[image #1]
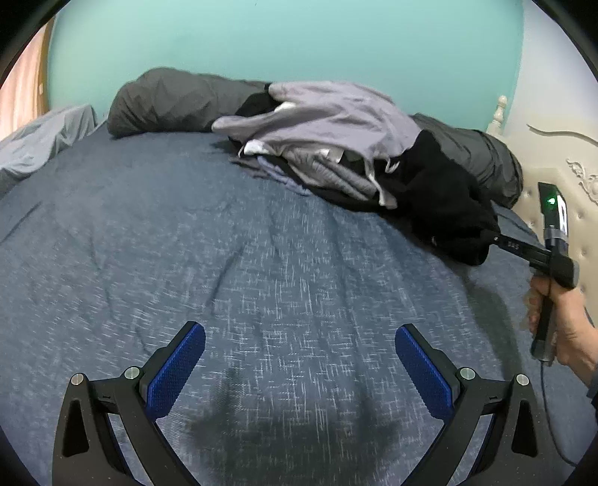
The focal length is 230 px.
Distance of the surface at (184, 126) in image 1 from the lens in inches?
24.5
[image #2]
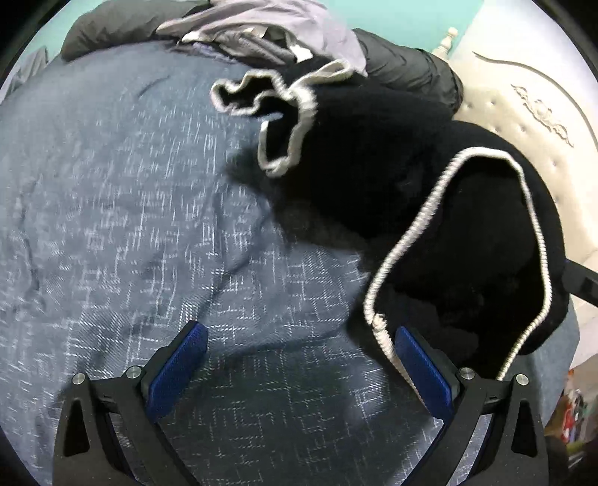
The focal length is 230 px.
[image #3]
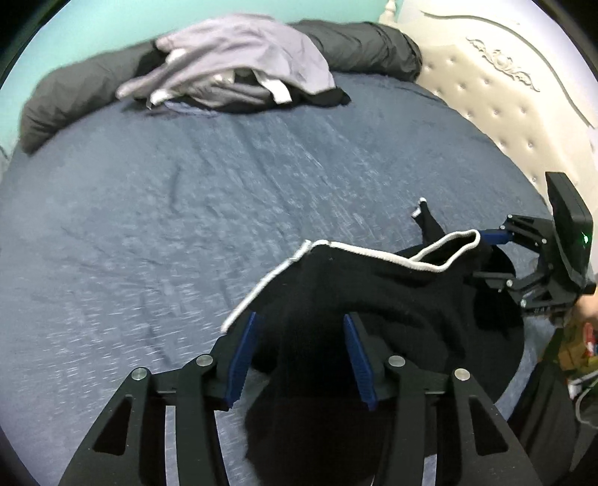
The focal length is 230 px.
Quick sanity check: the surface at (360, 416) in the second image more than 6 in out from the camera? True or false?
false
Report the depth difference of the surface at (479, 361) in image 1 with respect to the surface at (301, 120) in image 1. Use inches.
-8.4
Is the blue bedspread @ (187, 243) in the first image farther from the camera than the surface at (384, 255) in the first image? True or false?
false
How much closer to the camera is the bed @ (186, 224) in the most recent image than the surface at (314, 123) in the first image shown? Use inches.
6.0
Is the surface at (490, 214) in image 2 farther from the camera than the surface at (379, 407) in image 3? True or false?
true
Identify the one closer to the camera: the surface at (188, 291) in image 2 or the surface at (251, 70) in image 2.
surface at (188, 291) in image 2
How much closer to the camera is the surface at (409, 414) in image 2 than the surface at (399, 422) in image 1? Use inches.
2.5
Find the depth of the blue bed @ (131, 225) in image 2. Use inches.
4.7
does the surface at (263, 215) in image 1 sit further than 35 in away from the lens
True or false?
false
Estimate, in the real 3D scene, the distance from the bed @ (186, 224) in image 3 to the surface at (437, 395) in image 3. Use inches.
11.9
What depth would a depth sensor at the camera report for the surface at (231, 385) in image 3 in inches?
2.6
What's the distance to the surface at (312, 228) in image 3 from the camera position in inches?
11.9
